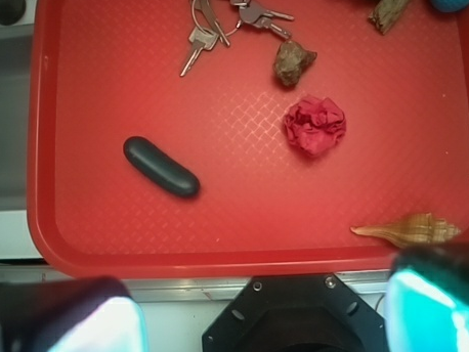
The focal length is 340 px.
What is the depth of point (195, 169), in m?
0.291
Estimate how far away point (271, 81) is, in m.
0.299
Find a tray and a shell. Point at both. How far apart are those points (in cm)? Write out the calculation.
Tray: pixel (265, 259), depth ≈ 27.4 cm
Shell: pixel (413, 228), depth ≈ 26.2 cm
Difference in the image plane ≈ 11.9 cm
Depth difference = 27.4 − 26.2 = 1.2 cm
Straight-line distance = √(difference in the image plane² + depth difference²) = √(11.9² + 1.2²) = 12.0 cm
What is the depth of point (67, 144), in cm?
29.0
